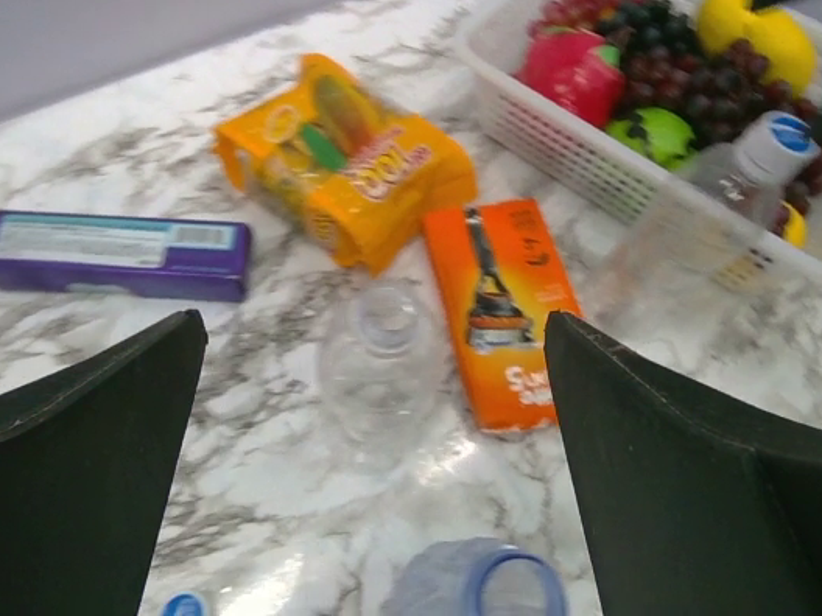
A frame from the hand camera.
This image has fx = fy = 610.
(1) If a person has spotted the orange pouch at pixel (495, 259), is looking leftward in the picture the right advice for finding the bottle at pixel (699, 223)?
A. yes
B. no
Solution: B
(2) In image pixels, stepping by dx = x of the orange pouch minus x of the bottle at pixel (699, 223) moves you which way, right or left?
A. left
B. right
Solution: A
